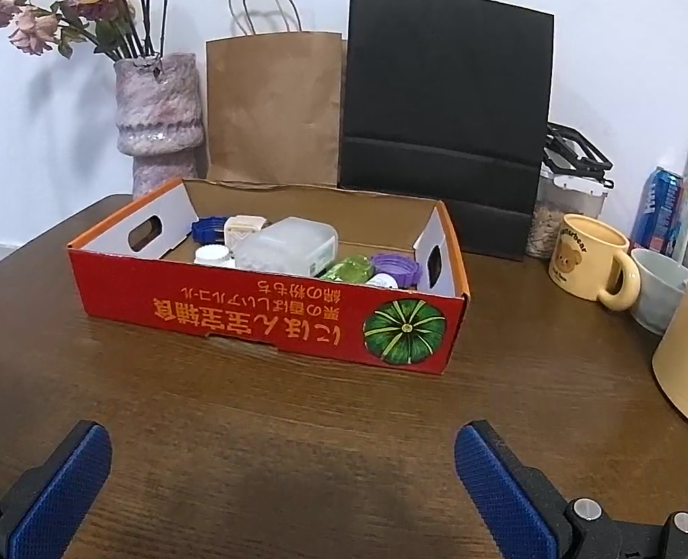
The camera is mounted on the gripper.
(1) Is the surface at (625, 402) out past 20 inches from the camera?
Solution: no
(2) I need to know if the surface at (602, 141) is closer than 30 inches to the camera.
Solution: yes
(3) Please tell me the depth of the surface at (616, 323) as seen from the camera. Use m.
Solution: 0.397 meters
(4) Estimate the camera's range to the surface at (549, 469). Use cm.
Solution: 22.9 centimeters
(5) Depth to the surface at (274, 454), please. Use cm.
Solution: 22.8 centimeters
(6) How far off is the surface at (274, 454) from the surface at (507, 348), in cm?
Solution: 22.3 centimeters
